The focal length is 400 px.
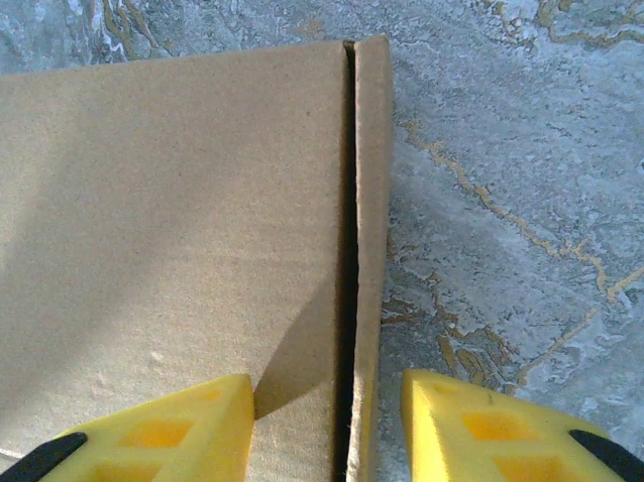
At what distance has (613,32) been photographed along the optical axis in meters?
0.102

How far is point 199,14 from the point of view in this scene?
0.138 m

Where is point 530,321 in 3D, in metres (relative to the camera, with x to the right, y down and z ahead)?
(0.060, 0.023, 0.112)

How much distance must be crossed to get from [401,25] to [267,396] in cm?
11.2

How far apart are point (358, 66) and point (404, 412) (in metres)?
0.085

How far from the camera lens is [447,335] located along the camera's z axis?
0.390 feet

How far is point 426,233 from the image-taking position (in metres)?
0.119

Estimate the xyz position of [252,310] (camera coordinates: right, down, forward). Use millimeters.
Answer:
(-18, 18, 104)

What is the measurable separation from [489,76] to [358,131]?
47 millimetres

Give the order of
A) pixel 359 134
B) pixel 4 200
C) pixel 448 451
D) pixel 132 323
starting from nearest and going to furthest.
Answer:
1. pixel 448 451
2. pixel 359 134
3. pixel 132 323
4. pixel 4 200

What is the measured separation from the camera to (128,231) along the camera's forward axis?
0.121 m

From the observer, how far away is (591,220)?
106 mm

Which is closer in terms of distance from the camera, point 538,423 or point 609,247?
point 538,423

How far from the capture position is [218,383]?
8.3 cm

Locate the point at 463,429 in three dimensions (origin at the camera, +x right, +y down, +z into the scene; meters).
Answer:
(0.024, 0.031, 0.065)

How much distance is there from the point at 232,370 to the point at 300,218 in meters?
0.044

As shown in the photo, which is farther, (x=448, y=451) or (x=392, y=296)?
(x=392, y=296)

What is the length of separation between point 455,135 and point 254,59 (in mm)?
61

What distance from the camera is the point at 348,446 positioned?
9.8 cm

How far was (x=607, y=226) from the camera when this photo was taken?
105mm

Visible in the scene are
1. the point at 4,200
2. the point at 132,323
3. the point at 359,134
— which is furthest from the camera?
the point at 4,200

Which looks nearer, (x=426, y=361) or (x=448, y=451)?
(x=448, y=451)

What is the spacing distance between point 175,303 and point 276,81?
0.068 metres
